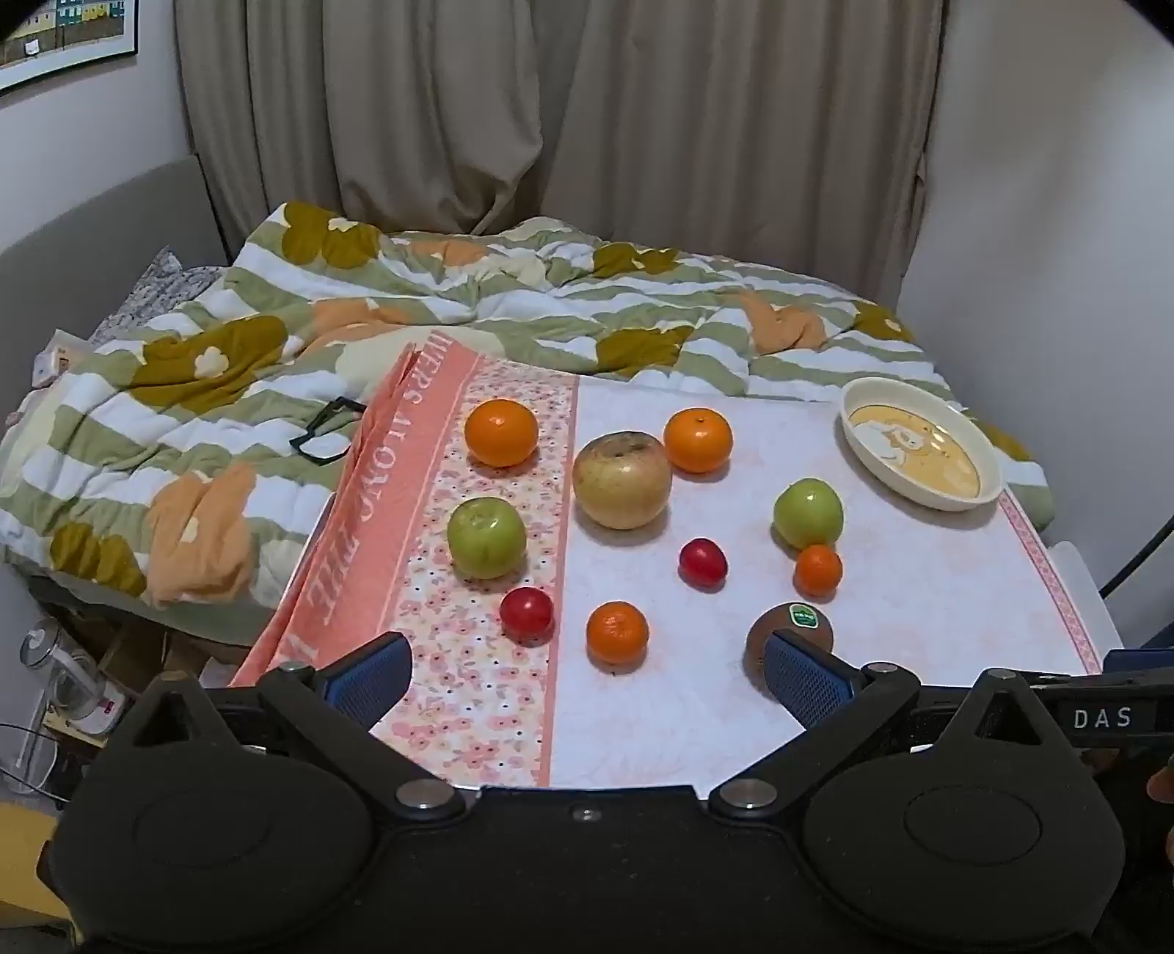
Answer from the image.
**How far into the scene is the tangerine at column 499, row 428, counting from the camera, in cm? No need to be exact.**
About 42 cm.

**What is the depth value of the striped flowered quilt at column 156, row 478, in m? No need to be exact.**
About 0.66 m.

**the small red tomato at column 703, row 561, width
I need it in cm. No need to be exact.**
About 3 cm.

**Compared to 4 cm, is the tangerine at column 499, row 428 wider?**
Yes.

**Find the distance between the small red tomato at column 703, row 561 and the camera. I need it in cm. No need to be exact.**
About 37 cm.

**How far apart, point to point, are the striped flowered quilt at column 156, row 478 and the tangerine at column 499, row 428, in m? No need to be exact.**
About 0.65 m.

